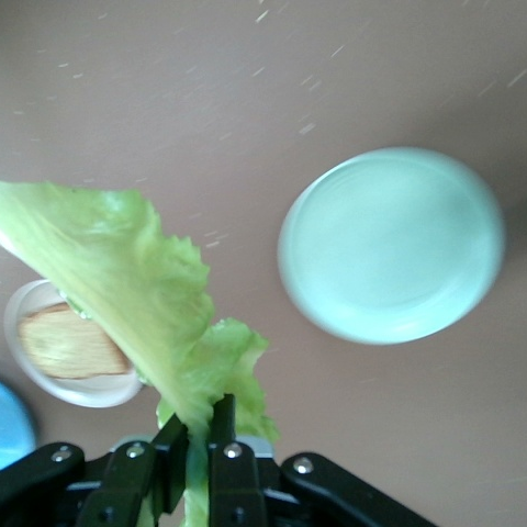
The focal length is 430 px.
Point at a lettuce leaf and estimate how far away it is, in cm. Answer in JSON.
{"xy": [116, 290], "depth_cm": 12.5}
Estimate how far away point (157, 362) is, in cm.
13.3
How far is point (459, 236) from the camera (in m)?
0.405
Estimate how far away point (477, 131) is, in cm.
37.6
